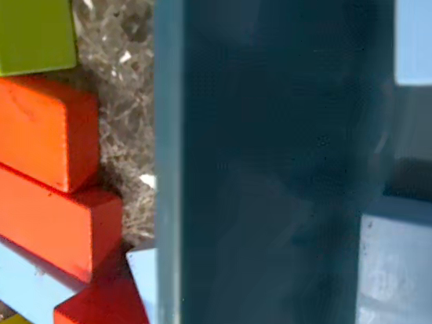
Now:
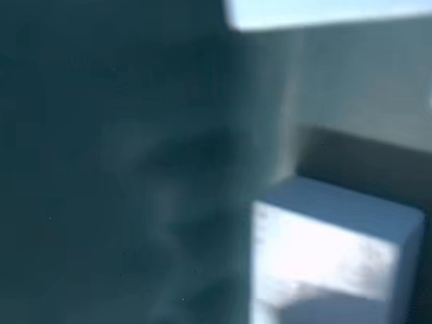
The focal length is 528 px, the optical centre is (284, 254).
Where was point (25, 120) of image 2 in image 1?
[243, 147]
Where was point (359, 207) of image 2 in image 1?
out of view
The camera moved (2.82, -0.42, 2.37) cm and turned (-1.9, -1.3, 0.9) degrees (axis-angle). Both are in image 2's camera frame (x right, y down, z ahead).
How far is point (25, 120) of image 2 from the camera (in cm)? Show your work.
Match in image 1: (243, 147)
Lens distortion: small, but non-square pixels can throw off triangulation
Depth: about 6.9 cm
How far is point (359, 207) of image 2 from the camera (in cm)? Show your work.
Match in image 1: out of view, so can't triangulate
Depth: about 9.4 cm
